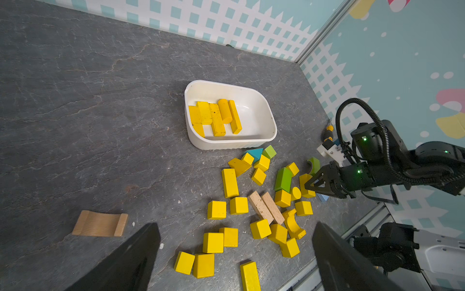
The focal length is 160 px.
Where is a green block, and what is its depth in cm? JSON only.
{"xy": [284, 174], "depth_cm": 44.2}
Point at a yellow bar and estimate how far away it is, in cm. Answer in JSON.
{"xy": [236, 126], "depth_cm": 44.0}
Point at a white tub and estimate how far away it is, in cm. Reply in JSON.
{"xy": [259, 130], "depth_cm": 50.1}
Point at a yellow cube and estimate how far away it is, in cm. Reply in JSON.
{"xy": [231, 232], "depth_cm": 31.3}
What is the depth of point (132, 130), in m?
0.34
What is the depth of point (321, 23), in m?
0.75
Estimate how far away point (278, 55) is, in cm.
83.4
